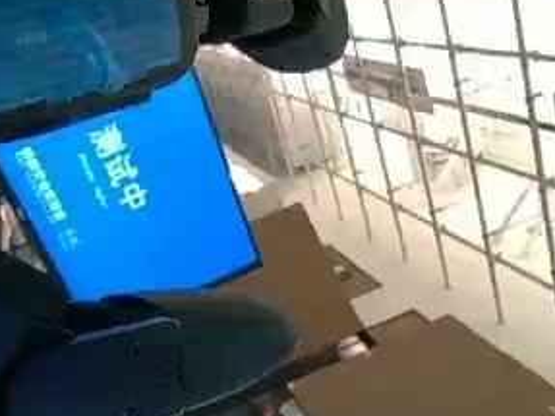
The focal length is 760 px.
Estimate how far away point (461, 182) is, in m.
4.712
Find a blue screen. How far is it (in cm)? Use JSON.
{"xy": [126, 206], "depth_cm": 130.9}
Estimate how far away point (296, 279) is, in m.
4.534
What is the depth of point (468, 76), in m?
4.304
